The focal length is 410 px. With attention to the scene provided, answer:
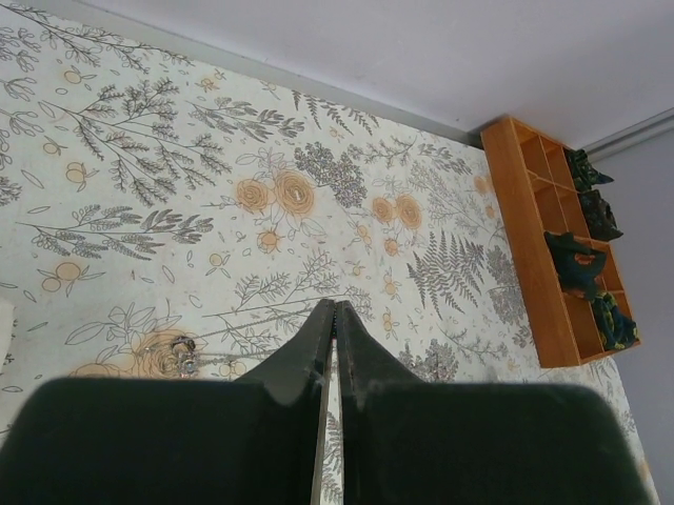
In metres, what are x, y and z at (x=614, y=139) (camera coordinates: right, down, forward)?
(0.503, -0.217, 0.740)

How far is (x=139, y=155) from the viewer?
275 mm

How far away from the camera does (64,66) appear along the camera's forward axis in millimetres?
260

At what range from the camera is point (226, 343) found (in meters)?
0.277

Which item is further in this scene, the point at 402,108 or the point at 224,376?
the point at 402,108

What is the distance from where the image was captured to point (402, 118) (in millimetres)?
503

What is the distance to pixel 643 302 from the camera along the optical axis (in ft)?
2.354

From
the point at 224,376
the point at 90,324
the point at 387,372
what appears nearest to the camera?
the point at 387,372

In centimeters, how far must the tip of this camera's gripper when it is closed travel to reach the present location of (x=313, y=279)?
18.9

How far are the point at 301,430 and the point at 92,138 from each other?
27.6cm

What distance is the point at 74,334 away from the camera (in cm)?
22.3

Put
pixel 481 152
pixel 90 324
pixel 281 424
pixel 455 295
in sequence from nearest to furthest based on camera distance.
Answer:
pixel 281 424, pixel 90 324, pixel 455 295, pixel 481 152

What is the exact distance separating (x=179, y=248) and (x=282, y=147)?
0.135 metres

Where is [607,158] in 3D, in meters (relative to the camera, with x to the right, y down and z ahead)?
(0.504, -0.188, 0.762)

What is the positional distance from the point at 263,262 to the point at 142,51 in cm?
17.9

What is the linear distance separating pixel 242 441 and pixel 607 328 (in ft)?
2.112

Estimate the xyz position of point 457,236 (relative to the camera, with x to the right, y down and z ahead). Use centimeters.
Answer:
(14.1, -2.6, 49.0)

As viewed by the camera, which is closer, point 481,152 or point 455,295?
point 455,295

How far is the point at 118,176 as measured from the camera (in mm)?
262

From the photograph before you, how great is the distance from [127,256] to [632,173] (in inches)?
32.80

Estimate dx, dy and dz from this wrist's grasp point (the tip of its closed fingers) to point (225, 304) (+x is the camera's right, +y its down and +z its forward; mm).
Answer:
(-75, 14, 135)

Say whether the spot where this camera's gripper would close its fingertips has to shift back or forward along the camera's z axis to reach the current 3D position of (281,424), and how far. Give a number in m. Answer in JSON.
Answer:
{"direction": "back", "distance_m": 0.102}

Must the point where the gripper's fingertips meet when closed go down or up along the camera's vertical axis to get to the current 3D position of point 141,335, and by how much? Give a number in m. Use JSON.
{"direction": "down", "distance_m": 0.028}

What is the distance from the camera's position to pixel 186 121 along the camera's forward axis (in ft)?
0.999

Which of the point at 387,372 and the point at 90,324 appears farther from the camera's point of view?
the point at 90,324

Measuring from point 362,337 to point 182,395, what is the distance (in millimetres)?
75

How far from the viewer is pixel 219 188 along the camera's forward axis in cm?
30.6
